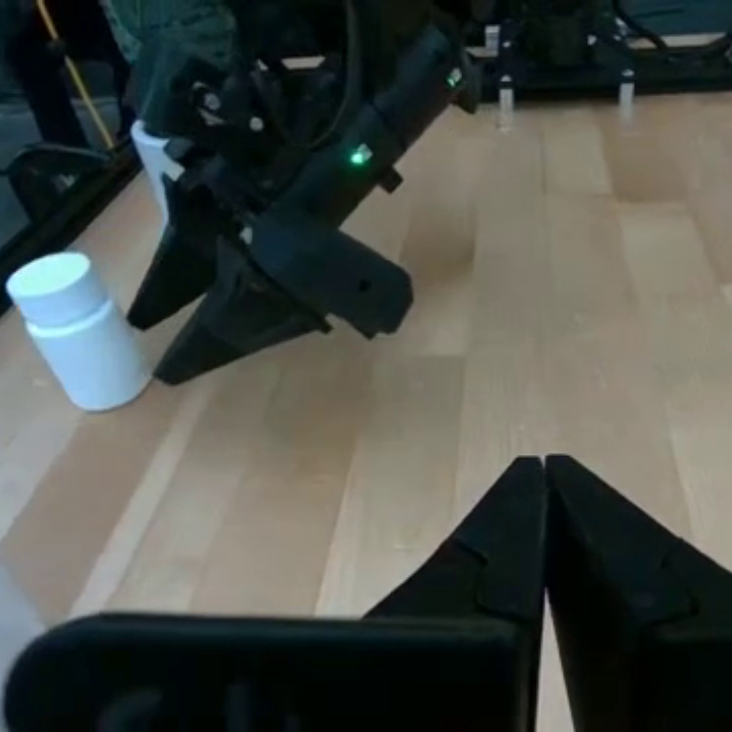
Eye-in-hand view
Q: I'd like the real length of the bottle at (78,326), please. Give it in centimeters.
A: Around 7.6 cm, longest side.
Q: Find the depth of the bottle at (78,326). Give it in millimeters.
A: Depth: 297 mm.
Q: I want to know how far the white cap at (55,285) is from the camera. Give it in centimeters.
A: It's roughly 28.7 cm from the lens.
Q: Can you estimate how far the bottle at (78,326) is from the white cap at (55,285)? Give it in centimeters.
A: They're about 2.0 cm apart.
